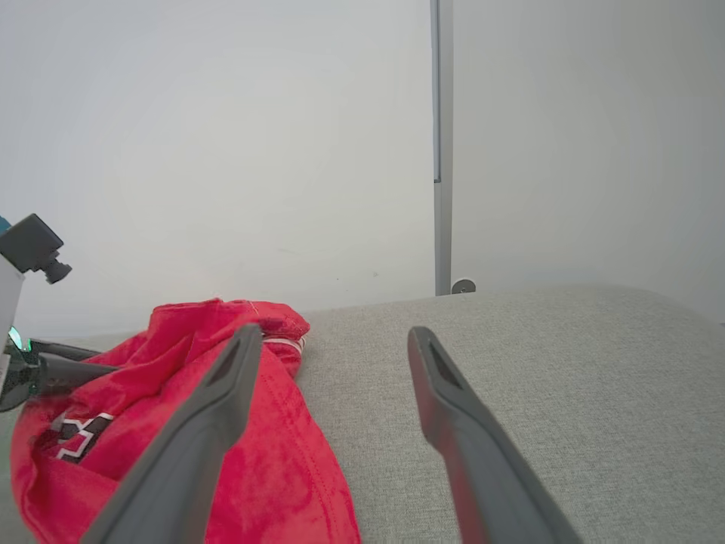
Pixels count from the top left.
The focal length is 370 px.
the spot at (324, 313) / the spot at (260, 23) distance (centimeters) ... 37.9
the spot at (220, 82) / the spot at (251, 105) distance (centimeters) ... 4.9
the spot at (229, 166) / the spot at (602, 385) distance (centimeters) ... 50.1
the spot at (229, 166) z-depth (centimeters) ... 52.8
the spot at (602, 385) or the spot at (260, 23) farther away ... spot at (260, 23)
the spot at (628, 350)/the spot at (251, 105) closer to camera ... spot at (628, 350)
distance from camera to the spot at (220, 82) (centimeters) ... 48.2
